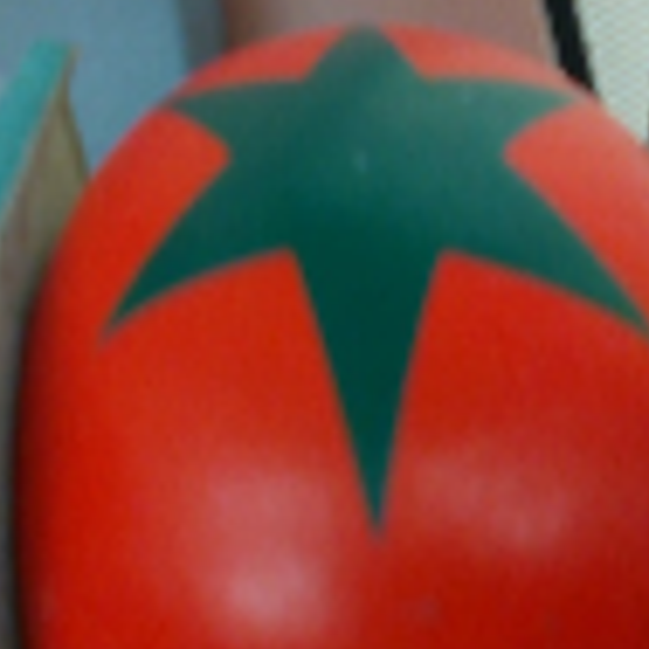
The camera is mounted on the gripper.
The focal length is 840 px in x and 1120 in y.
Input: How far off is the tomato at (369, 417) from whoever took this picture? Reply in plain English.
Output: Its depth is about 51 mm.
Input: i need the depth for pixel (562, 555)
Reply in plain English.
Output: Around 50 mm.
Input: Depth of pixel (321, 617) from the viewer? Reply in plain English.
Output: Estimated at 48 mm.
